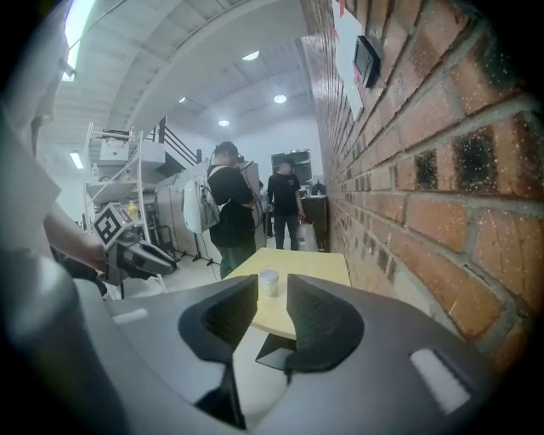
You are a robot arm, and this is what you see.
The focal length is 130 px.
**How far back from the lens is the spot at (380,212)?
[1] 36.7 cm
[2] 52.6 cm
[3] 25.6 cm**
[3] 25.6 cm

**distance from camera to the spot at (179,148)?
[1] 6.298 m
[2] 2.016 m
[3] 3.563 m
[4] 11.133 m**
[3] 3.563 m

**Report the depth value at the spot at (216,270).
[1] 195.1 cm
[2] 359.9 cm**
[1] 195.1 cm

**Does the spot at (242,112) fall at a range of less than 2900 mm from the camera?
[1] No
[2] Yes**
[1] No

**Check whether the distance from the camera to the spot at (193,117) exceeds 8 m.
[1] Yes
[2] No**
[2] No

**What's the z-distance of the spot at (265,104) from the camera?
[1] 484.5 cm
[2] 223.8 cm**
[1] 484.5 cm

